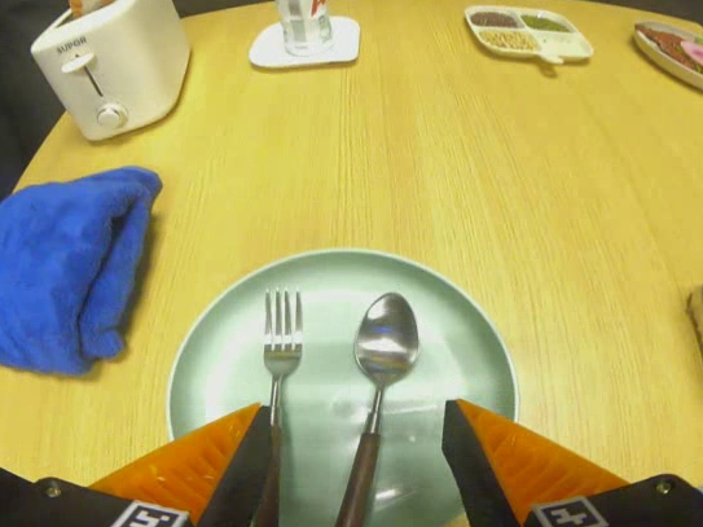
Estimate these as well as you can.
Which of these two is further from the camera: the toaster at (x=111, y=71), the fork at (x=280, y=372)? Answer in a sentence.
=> Of the toaster at (x=111, y=71) and the fork at (x=280, y=372), the one with the larger depth is the toaster.
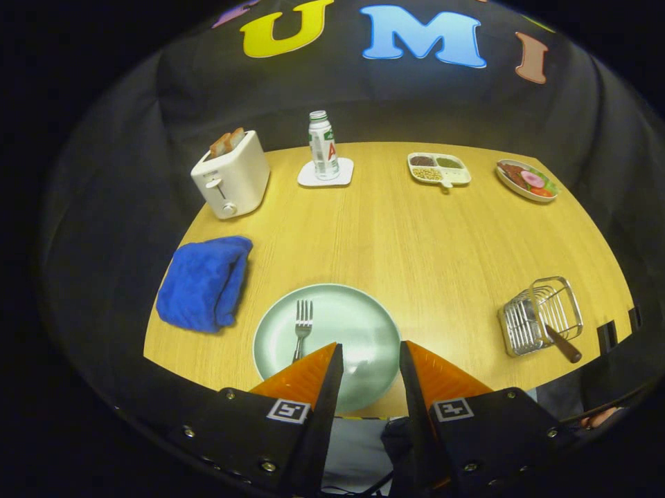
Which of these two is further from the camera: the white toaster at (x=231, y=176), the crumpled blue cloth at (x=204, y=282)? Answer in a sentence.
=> Of the white toaster at (x=231, y=176) and the crumpled blue cloth at (x=204, y=282), the one with the larger depth is the white toaster.
